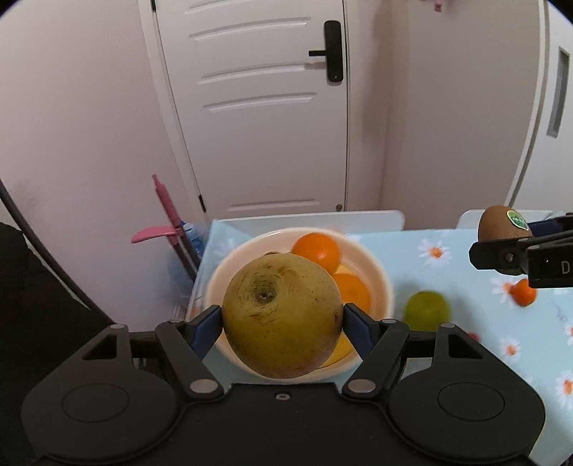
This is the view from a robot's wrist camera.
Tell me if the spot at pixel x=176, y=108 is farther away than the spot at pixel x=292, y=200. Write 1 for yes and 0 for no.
0
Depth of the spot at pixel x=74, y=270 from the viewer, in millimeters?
550 millimetres, roughly.
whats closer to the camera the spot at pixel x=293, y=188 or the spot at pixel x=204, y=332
The nearer one is the spot at pixel x=204, y=332.
